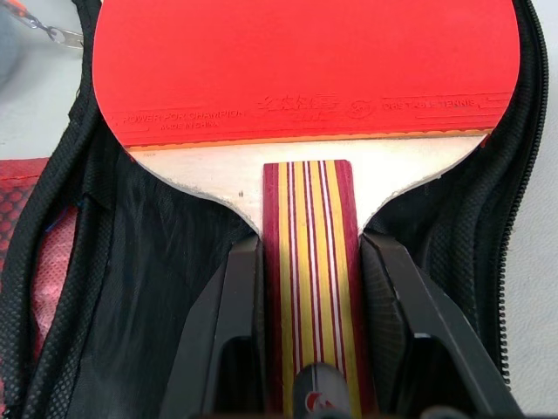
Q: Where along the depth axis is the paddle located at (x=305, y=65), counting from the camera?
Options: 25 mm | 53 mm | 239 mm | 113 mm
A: 113 mm
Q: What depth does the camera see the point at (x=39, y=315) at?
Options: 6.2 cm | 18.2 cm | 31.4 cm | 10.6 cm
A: 10.6 cm
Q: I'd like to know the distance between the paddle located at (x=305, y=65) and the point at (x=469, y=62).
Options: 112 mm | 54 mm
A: 54 mm
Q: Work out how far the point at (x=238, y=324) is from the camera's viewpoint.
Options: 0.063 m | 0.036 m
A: 0.063 m
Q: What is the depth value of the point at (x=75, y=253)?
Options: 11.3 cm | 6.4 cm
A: 11.3 cm
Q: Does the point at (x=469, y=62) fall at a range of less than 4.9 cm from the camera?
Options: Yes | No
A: No
